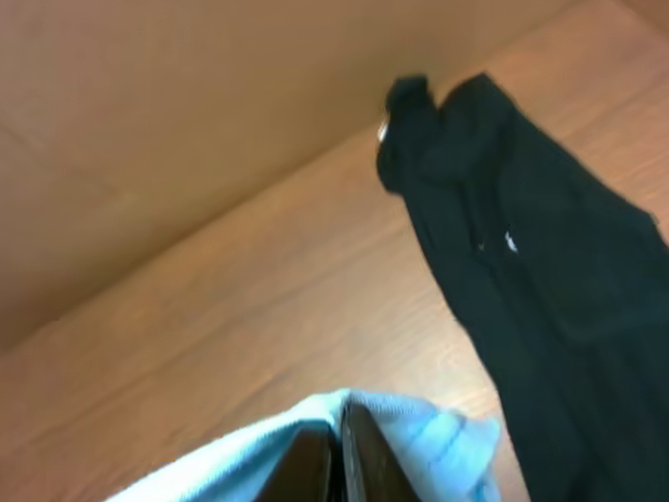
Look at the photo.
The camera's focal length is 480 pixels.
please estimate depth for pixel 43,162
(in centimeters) That's 50.1 centimeters.
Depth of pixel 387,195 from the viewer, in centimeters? Its depth is about 62.6 centimeters.
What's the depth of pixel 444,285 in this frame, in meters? Its depth is about 0.544 meters.
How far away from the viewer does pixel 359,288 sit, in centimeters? 58.9 centimeters or so.
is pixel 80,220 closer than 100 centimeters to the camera Yep
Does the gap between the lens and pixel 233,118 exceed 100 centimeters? Nope
